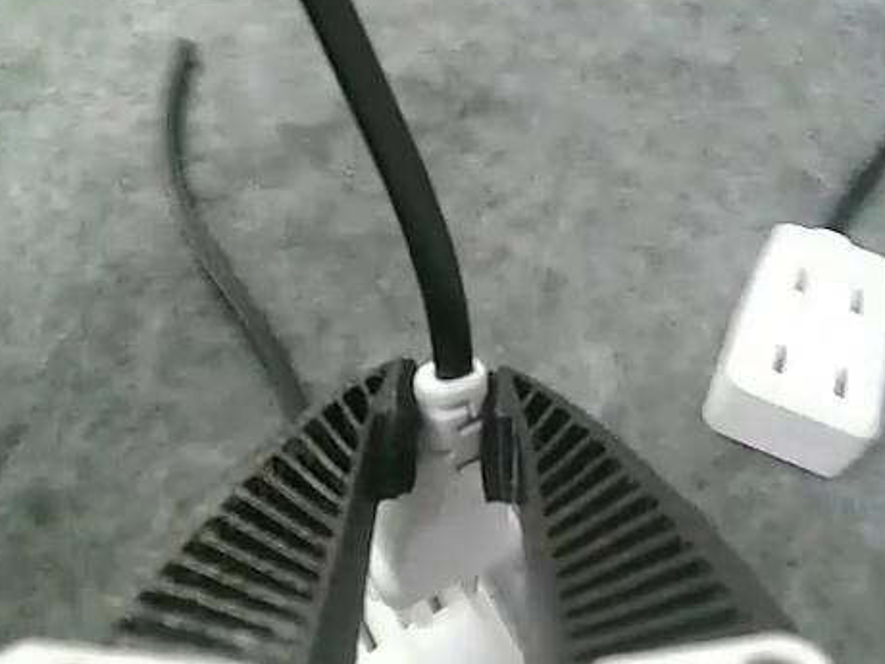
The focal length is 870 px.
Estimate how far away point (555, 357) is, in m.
0.19
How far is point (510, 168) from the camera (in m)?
0.22
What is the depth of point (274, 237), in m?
0.20
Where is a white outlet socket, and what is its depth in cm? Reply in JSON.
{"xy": [807, 345], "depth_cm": 17.0}
